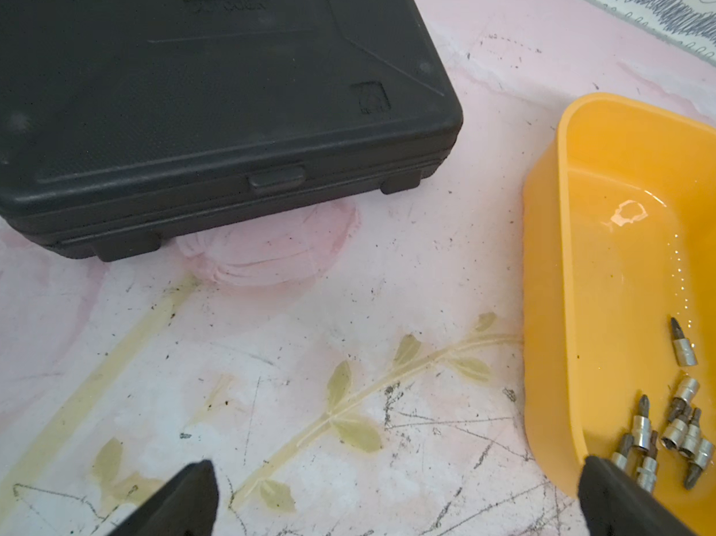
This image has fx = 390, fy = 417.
alignment move for the black tool case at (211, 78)? Answer: 3.6 in left / 3.1 in up
Camera-to-black tool case range? Answer: about 7.5 in
